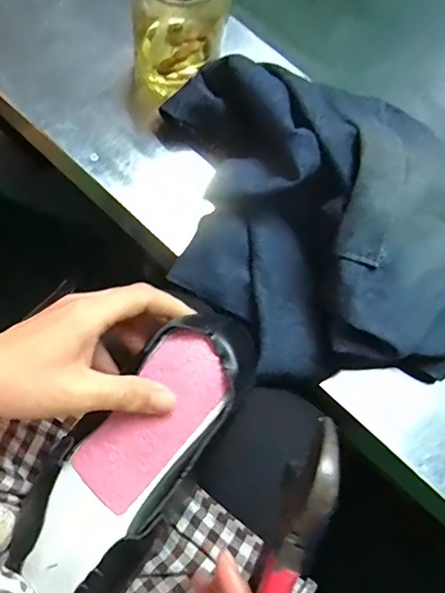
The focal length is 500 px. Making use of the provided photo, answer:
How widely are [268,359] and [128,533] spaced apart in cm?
18.9

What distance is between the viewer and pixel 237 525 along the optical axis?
1.138 ft

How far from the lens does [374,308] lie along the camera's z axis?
41.8cm

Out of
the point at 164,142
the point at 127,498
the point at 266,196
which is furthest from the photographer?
the point at 164,142

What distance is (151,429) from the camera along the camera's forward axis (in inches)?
12.01

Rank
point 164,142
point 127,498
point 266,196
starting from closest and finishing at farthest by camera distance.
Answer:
point 127,498 → point 266,196 → point 164,142

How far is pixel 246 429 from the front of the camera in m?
0.41

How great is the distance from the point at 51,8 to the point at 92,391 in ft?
1.54

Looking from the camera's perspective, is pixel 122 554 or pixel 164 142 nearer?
pixel 122 554

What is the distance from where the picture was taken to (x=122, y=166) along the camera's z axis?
51.0 cm

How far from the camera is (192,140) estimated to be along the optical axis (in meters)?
0.53

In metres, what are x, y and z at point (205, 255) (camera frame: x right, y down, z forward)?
(-0.021, -0.036, 0.465)

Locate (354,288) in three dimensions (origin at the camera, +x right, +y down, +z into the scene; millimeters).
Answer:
(97, -5, 414)

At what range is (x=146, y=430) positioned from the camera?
306 millimetres

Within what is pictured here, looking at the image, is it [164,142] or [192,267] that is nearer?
[192,267]

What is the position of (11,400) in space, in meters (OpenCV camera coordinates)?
(-0.123, 0.060, 0.269)

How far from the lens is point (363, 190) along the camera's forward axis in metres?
0.40

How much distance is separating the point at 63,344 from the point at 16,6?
1.534 ft

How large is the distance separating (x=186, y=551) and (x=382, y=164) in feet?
1.04

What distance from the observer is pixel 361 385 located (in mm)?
485

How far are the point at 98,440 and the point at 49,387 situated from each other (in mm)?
59

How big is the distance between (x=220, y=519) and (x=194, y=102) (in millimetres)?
364
